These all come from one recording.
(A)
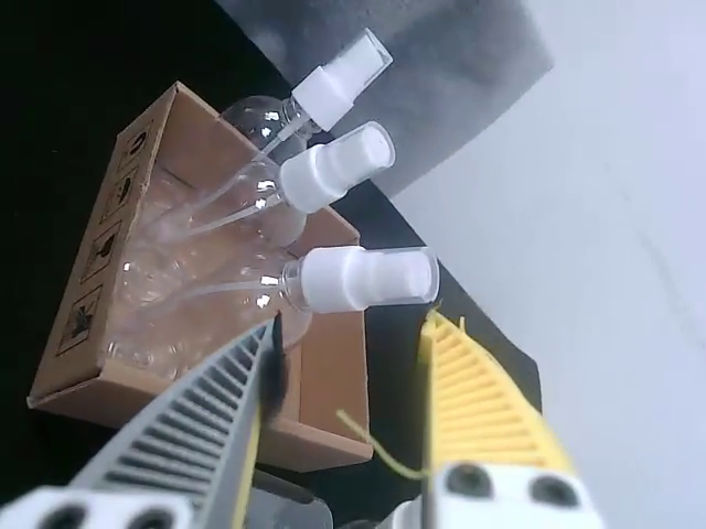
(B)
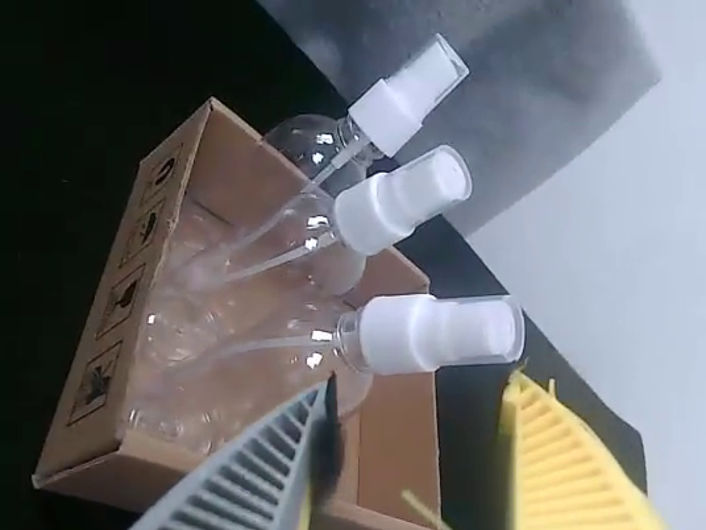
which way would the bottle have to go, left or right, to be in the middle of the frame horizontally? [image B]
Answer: right
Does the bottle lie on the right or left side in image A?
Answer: left
